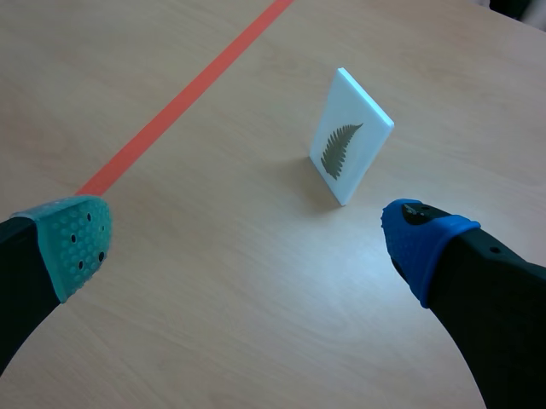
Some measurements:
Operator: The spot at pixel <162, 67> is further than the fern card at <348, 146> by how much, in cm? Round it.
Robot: 11 centimeters
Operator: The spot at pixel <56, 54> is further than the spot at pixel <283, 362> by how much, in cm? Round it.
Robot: 11 centimeters
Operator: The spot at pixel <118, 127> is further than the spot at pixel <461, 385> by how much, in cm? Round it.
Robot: 7 centimeters
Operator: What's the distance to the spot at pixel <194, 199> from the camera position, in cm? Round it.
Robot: 32 centimeters
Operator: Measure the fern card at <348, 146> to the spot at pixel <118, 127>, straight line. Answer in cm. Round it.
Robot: 23 centimeters
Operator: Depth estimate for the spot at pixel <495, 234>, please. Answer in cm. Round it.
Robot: 34 centimeters
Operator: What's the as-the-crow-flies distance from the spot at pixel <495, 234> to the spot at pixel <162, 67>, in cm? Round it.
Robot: 40 centimeters
